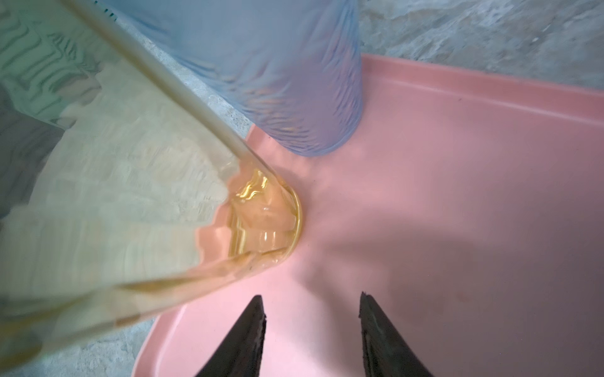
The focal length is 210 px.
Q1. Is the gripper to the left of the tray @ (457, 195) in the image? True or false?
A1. True

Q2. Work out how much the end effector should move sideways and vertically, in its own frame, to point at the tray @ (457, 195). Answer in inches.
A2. Right by 3.2 in, then up by 1.3 in

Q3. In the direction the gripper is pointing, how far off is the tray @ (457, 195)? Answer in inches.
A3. About 1.6 in

